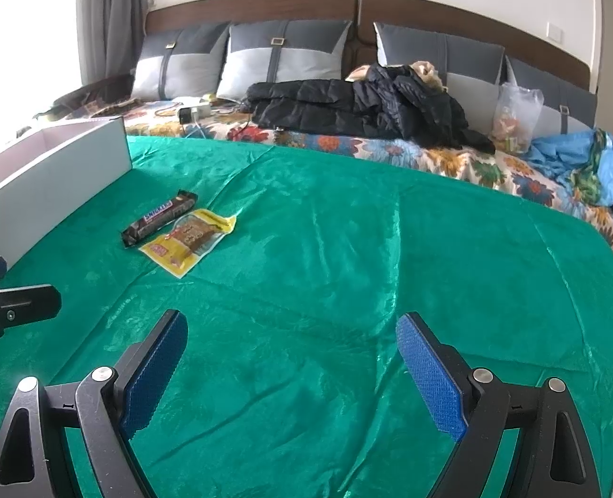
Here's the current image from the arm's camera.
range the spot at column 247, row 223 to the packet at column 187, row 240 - 0.07 meters
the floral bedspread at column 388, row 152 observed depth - 0.73 meters
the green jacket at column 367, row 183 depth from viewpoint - not found
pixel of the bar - column 159, row 217
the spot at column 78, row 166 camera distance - 0.32 meters
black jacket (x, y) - column 364, row 110
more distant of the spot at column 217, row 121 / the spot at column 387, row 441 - the spot at column 217, row 121
